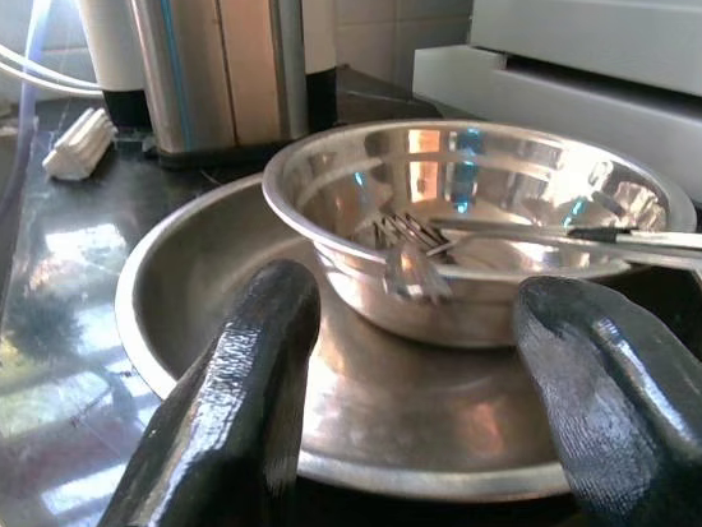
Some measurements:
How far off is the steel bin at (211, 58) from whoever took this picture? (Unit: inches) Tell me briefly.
The steel bin at (211, 58) sits about 12.7 in away.
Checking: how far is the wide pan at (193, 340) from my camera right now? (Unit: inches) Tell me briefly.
The wide pan at (193, 340) sits about 6.6 in away.
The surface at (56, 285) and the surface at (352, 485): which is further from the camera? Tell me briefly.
It would be the surface at (56, 285).
